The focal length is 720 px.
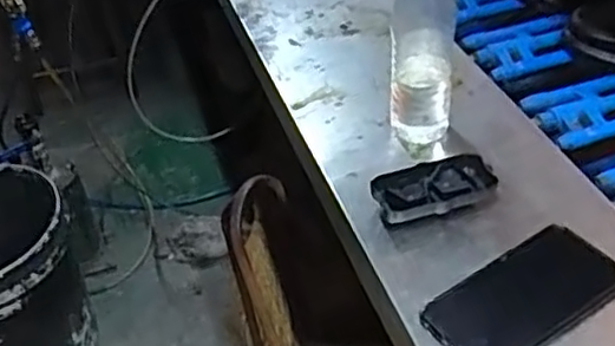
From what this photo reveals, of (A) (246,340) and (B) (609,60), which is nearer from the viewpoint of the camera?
(B) (609,60)

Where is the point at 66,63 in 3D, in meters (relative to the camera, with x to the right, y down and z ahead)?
(-0.719, -0.327, 2.095)

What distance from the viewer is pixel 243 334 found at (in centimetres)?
146.9

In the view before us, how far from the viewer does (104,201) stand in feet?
5.843

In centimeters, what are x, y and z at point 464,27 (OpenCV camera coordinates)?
(22.5, -21.1, 106.4)

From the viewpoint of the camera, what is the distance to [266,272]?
4.722 feet

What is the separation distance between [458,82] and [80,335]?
3.071 feet

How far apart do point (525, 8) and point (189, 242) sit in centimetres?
94.9

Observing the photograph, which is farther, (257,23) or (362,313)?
(362,313)

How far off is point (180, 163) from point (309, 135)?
43.86 inches

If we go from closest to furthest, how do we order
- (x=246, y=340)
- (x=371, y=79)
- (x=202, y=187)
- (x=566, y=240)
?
(x=566, y=240)
(x=371, y=79)
(x=246, y=340)
(x=202, y=187)

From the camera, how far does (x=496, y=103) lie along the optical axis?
0.832 meters

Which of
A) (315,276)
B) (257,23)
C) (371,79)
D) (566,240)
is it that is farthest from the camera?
(315,276)

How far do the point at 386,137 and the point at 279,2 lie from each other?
34.5 centimetres

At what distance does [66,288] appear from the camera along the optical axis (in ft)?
4.165

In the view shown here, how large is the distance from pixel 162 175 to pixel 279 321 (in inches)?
26.58

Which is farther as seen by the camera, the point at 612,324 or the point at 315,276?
the point at 315,276

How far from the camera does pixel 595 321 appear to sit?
1.969 ft

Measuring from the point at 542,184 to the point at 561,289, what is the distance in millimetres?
132

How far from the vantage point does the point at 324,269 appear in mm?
1218

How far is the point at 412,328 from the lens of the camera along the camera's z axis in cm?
60.3

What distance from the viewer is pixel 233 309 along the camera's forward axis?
1.532 m

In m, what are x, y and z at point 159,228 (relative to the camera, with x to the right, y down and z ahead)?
(-0.356, 0.134, 1.726)
